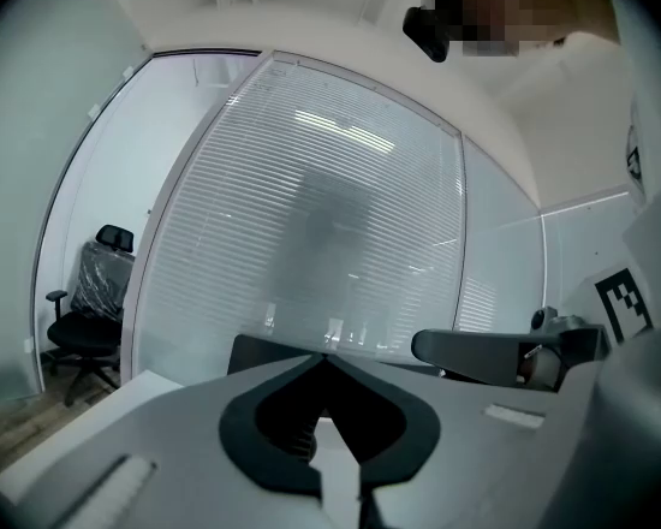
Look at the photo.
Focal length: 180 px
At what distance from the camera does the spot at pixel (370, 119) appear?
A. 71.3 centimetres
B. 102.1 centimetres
A
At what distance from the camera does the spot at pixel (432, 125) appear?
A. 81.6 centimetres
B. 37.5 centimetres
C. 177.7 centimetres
A
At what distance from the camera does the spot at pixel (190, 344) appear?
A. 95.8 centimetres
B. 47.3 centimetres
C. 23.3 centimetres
B
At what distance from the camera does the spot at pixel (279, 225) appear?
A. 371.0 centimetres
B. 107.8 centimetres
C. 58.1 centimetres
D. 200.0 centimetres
C
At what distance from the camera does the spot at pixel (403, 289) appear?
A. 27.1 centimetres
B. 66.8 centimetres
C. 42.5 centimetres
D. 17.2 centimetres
B
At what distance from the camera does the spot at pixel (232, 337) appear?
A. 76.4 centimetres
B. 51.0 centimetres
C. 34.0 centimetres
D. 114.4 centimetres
B
